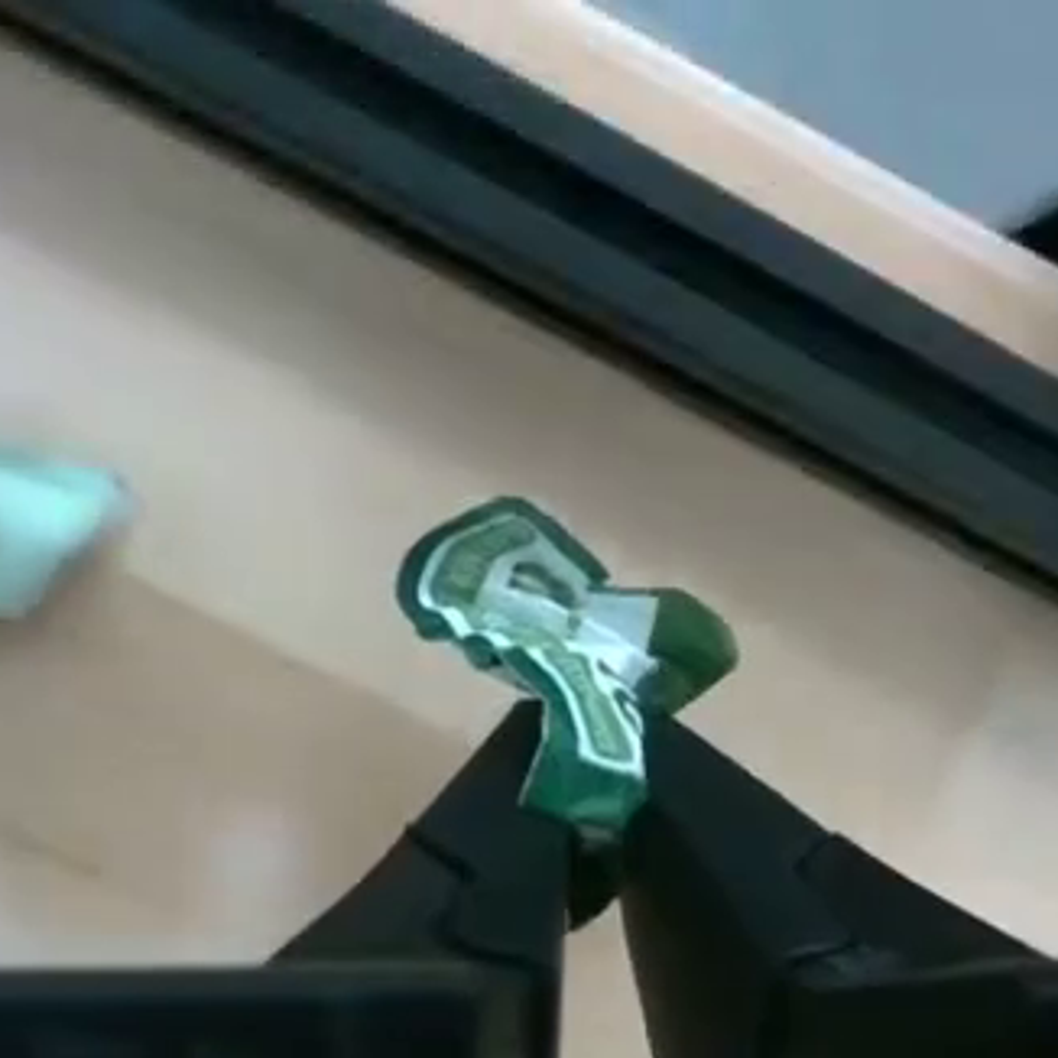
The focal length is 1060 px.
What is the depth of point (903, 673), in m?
0.143
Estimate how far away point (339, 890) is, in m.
0.135
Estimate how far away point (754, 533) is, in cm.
14.2
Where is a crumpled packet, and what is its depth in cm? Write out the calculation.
Location: (556, 634)
Opposite edges: (403, 568), (647, 729)
Span in pixels = sqrt((647 - 403)^2 + (729 - 568)^2) = 292 px
Physical span: about 2.7 cm
Depth = focal length * physical span / span in pixels = 1060 * 2.7 / 292 = 9.8 cm
